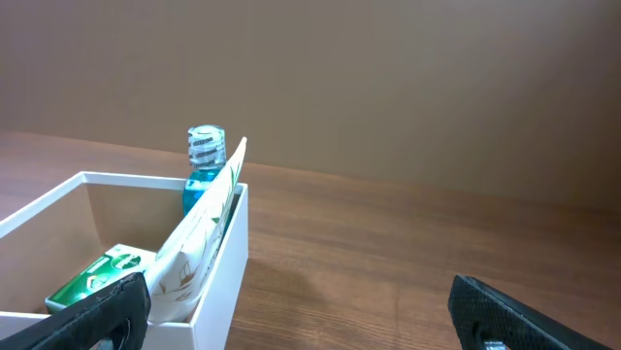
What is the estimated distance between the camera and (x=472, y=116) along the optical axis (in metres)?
0.55

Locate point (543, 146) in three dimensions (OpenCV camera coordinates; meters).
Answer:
(0.420, -0.050, 0.553)

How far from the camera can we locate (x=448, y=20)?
491mm

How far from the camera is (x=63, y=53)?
0.62m

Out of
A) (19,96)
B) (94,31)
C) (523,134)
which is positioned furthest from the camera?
(19,96)

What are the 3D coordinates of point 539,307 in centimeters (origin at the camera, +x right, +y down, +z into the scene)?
(26.4, 15.2, 35.4)

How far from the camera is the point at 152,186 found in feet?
1.15

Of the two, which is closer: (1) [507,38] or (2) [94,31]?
(1) [507,38]

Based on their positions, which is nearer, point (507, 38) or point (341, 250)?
point (341, 250)

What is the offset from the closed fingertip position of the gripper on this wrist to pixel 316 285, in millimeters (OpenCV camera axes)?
(11, 92, 265)

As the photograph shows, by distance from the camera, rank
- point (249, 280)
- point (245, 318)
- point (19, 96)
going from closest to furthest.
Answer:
1. point (245, 318)
2. point (249, 280)
3. point (19, 96)

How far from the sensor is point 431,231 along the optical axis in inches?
18.81

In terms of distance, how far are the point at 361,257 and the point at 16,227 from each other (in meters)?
0.36

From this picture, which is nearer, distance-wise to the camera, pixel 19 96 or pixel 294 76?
pixel 294 76

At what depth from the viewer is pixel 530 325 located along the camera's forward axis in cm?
6.4

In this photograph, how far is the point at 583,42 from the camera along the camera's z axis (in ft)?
1.56

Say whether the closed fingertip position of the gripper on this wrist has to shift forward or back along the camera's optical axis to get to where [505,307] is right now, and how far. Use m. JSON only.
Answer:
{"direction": "back", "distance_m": 0.023}

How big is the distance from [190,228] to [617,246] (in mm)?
631

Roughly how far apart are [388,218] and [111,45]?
23.91 inches

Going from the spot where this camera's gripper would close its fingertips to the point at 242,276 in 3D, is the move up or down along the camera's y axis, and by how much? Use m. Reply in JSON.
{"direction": "down", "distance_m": 0.079}

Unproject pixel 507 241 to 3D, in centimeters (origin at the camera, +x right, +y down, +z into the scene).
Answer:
(30.2, 10.1, 47.0)

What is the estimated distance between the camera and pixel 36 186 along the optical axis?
1.670 feet

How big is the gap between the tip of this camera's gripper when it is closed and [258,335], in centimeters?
23.6

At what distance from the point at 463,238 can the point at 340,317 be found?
0.830 feet

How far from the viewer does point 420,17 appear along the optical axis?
1.622ft

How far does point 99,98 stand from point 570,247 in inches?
35.21

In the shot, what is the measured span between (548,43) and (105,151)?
0.83 meters
